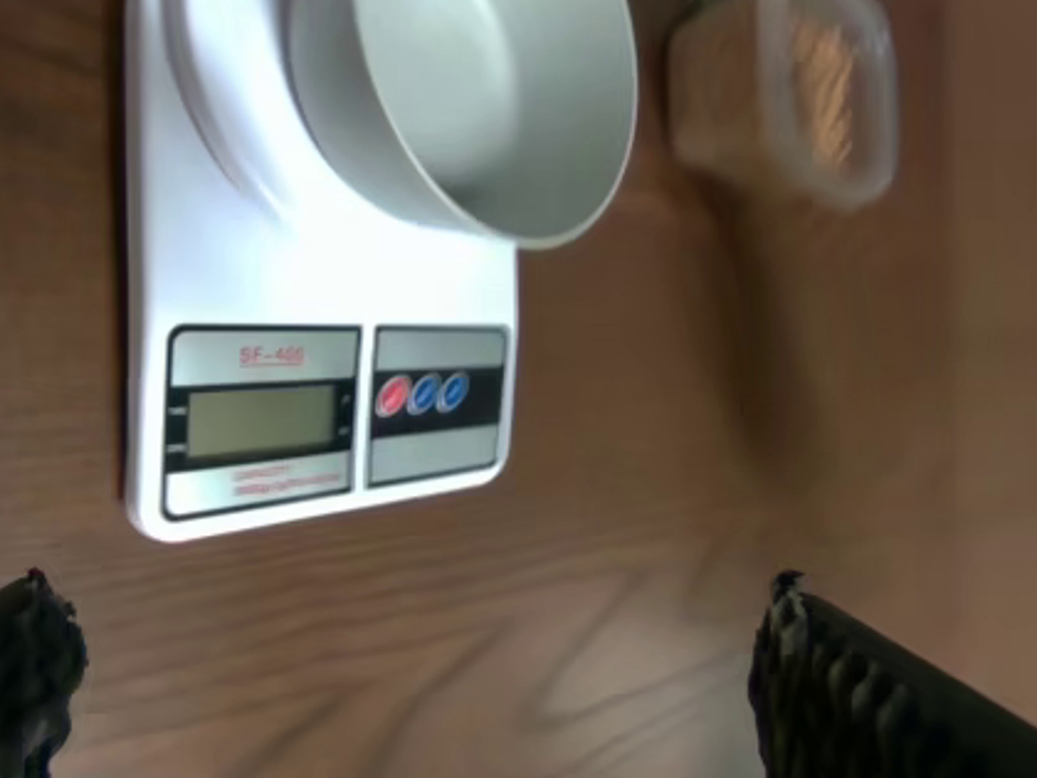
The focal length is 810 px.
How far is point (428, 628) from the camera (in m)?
0.314
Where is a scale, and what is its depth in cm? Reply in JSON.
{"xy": [322, 319], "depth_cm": 25.4}
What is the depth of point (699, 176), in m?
0.468
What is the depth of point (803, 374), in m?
0.572
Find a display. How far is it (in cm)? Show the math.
Position in the image: (250, 421)
Edge pixels: (259, 388), (262, 449)
Size in pixels = sqrt((262 - 259)**2 + (449 - 388)**2) = 61 px
Physical size ~ 1.9 cm
Distance = focal length * physical size / size in pixels = 810 * 1.9 / 61 = 25.2 cm
